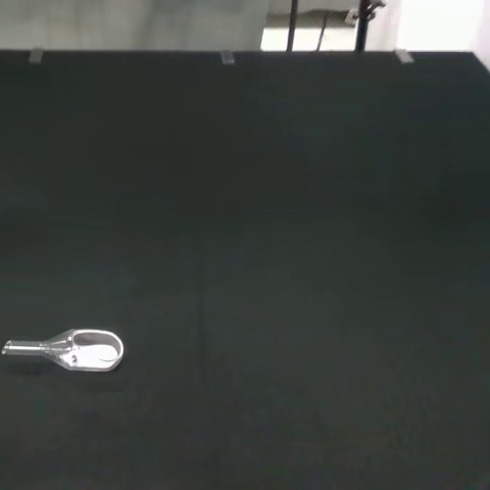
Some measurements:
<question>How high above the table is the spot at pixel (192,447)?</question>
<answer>0.0 cm</answer>
